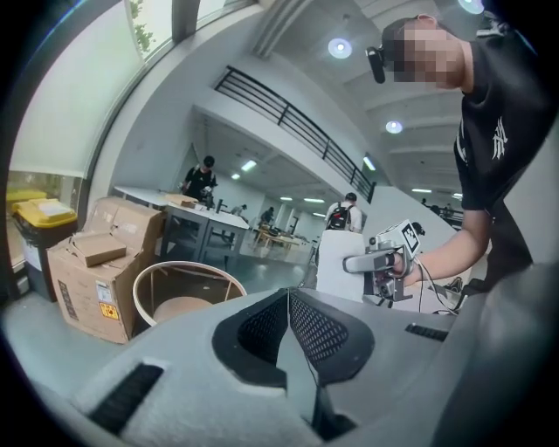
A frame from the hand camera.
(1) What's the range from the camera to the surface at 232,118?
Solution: 204.1 centimetres
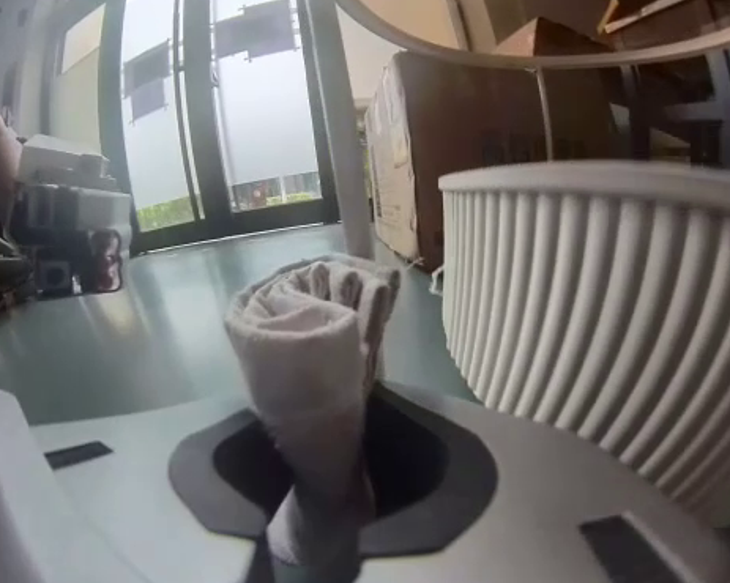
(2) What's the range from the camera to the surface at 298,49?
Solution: 99.2 centimetres
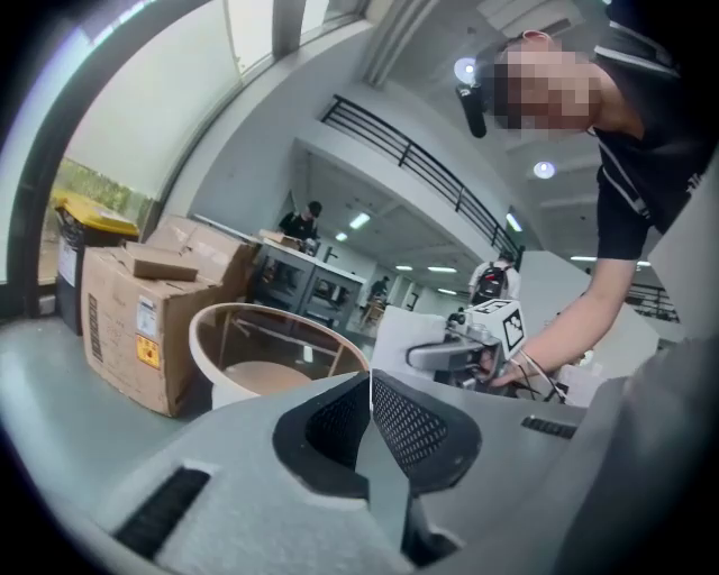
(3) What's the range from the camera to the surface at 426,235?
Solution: 414.2 centimetres
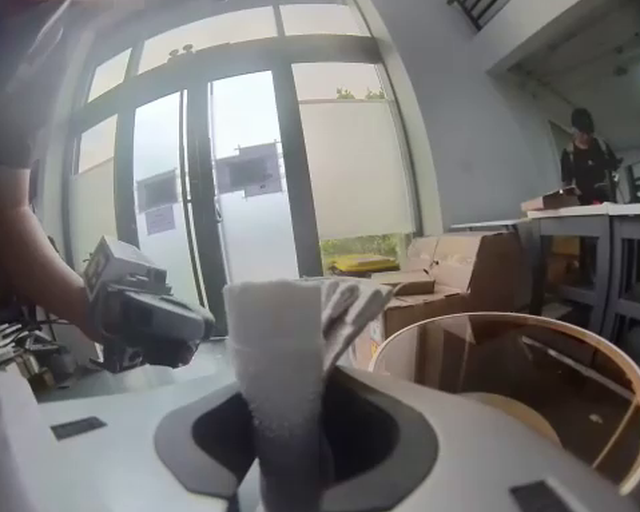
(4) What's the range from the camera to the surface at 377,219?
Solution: 171.5 centimetres
